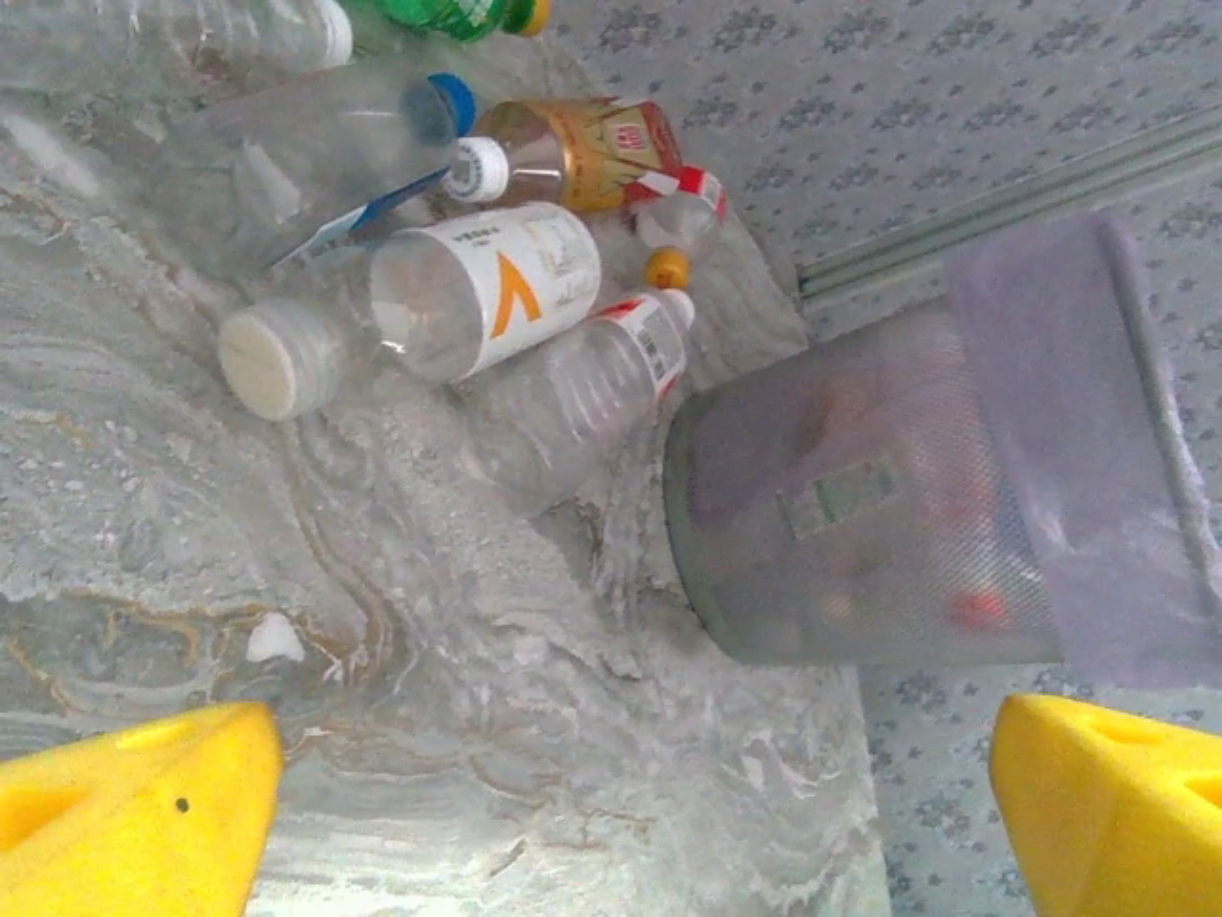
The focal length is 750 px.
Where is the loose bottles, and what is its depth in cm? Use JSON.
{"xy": [478, 287], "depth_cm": 30.2}
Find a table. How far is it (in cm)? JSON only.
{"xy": [438, 633], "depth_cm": 32.8}
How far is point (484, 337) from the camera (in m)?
0.31
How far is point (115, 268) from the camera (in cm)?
25.3
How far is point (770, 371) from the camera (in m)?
0.52
